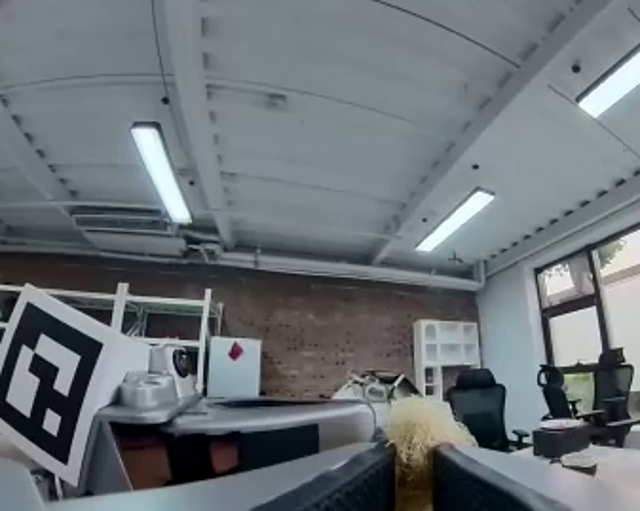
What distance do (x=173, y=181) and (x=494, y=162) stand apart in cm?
259.7

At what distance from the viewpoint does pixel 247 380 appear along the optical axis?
2.799 m

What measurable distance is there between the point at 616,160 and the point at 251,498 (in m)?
3.179

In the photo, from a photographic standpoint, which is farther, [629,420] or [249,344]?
[249,344]

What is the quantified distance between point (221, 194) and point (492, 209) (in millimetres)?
2822

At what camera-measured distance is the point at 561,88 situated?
1.371 metres

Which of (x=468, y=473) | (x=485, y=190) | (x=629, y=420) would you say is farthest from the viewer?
(x=485, y=190)

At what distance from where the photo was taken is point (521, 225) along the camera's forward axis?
2.920 metres

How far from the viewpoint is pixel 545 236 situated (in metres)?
2.824

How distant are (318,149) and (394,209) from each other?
3.588 feet

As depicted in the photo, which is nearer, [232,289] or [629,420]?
[629,420]

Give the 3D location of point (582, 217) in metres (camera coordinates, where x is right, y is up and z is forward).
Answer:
(2.803, 0.557, 2.319)

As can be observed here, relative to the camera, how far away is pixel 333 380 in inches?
134.28

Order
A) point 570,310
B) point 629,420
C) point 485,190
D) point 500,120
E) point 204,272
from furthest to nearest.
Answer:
point 204,272
point 570,310
point 485,190
point 500,120
point 629,420

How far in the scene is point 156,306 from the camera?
3111 mm

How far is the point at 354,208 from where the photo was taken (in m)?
3.105

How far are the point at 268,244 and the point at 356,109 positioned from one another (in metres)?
2.301

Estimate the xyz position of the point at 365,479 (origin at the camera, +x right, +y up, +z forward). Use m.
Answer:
(0.010, -0.072, 0.076)

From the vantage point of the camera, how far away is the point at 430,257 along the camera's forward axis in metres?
3.916

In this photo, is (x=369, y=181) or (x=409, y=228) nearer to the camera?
(x=369, y=181)

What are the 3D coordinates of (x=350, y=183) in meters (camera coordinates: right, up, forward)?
(0.266, 0.685, 2.751)

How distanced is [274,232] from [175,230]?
112.8cm

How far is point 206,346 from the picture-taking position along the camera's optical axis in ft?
9.503
